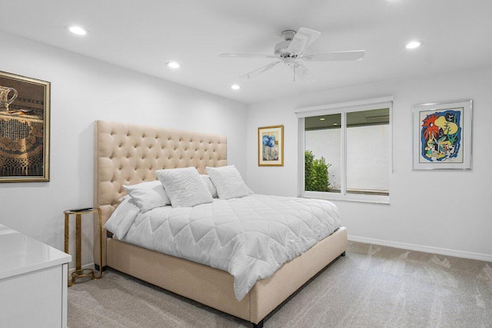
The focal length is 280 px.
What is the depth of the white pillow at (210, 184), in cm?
384.8
